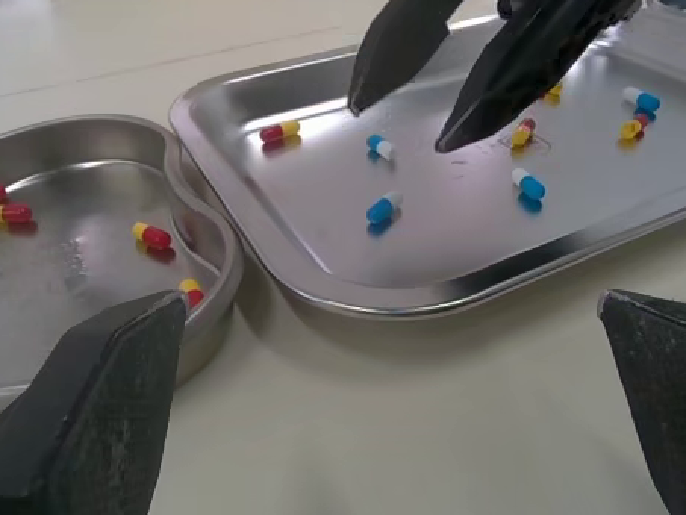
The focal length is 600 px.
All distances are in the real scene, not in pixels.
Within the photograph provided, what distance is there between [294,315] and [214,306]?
0.097 ft

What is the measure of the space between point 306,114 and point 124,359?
26.8 cm

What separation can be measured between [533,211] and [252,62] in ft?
0.749

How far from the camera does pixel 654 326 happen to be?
3.41 inches

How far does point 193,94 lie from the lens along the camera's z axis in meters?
0.297

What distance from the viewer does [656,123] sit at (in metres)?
0.299

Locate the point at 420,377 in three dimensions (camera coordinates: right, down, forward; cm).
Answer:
(2.3, 3.5, 17.4)

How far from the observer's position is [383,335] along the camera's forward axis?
0.187 meters

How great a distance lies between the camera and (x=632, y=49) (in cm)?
36.0

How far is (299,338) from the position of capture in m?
0.187

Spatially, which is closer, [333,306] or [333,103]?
[333,306]

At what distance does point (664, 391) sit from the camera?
0.277 feet

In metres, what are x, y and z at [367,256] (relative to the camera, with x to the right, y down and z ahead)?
(0.010, 0.000, 0.224)

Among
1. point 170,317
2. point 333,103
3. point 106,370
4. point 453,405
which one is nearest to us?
point 106,370

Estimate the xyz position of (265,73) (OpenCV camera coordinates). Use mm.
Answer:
(-41, -99, 320)

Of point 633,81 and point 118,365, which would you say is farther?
point 633,81

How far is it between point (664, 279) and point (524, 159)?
0.095m

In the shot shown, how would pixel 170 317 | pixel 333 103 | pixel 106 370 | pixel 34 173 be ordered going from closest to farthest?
pixel 106 370 → pixel 170 317 → pixel 34 173 → pixel 333 103

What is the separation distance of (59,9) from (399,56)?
1.410 feet

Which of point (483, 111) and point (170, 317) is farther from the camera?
point (483, 111)

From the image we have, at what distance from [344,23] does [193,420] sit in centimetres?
35.9

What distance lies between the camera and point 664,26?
1.162ft

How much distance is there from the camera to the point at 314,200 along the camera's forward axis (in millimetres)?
257
